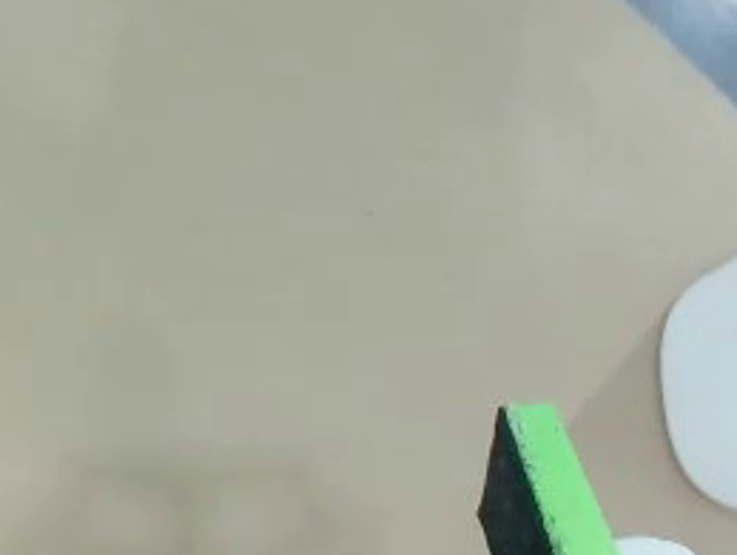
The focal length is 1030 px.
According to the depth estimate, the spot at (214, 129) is 519 millimetres from the camera.
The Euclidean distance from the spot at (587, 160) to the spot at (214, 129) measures 201 millimetres.
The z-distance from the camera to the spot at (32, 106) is 503 millimetres.
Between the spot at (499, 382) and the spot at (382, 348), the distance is 61 millimetres.
